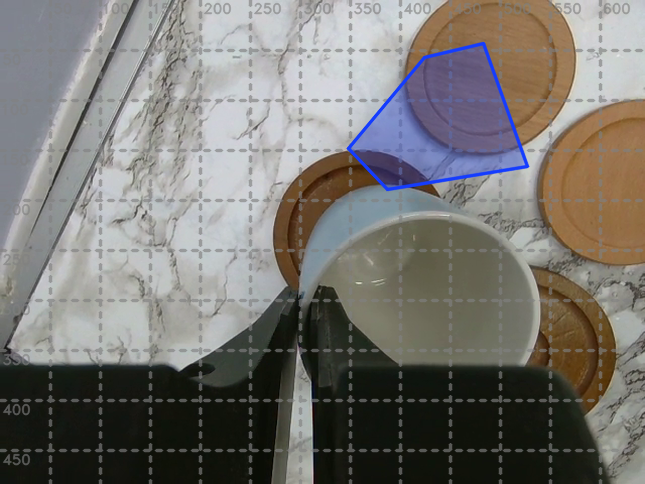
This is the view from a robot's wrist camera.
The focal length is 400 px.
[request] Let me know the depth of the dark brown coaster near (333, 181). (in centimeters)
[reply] 24.2
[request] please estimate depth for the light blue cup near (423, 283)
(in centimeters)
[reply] 20.1
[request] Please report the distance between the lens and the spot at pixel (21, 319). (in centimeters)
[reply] 31.7
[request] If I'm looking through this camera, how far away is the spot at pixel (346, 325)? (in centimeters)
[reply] 10.3
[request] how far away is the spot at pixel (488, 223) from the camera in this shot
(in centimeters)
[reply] 23.9
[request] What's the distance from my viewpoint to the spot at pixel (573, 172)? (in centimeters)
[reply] 22.0
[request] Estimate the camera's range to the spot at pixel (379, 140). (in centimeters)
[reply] 24.2
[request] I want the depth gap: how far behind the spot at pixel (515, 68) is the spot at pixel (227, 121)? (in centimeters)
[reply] 4.1
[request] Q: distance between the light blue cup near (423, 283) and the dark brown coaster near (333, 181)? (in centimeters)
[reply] 8.4
